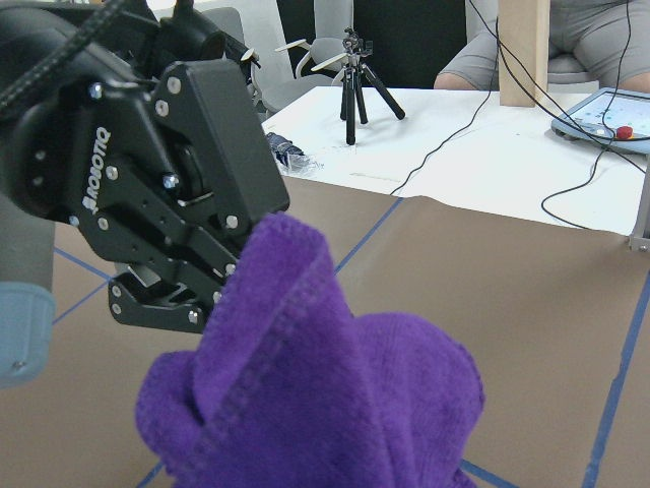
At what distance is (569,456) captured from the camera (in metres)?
0.447

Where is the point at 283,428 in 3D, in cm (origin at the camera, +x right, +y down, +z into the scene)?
(-1.1, 4.7, 12.0)

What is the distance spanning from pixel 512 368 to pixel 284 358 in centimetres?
48.7

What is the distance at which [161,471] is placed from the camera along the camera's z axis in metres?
0.540

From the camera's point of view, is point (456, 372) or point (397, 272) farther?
point (397, 272)

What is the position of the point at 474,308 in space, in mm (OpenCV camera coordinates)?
(195, 87, 617)

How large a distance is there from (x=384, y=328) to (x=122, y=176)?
125mm

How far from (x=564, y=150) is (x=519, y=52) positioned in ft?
1.004

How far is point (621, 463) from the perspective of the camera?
0.432m

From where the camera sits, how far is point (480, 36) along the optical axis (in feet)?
4.892

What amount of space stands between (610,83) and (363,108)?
677mm

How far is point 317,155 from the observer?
50.43 inches

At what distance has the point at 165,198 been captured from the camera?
18.8 centimetres

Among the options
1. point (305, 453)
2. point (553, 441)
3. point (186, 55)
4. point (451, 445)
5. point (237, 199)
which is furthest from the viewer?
point (553, 441)

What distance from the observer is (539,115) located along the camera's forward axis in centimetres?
117.8

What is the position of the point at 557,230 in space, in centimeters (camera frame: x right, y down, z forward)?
(34.1, -1.8, 69.3)

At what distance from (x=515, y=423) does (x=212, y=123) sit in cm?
45.7

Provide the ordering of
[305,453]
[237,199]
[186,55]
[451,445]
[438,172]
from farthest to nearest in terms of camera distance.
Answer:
[438,172]
[186,55]
[237,199]
[451,445]
[305,453]

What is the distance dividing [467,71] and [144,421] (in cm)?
150.4

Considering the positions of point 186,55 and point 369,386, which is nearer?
point 369,386

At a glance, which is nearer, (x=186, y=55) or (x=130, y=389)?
(x=186, y=55)

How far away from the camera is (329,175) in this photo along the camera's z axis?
1183 mm

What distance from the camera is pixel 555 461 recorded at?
1.469 ft
